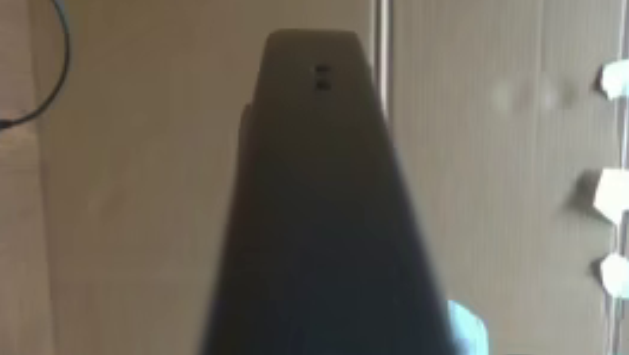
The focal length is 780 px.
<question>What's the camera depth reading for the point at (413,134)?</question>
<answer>102 cm</answer>
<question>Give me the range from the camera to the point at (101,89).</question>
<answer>100 cm</answer>
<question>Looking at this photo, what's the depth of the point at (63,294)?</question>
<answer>102 cm</answer>
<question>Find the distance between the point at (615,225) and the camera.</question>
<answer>105 cm</answer>
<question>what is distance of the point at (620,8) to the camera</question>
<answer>102 cm</answer>
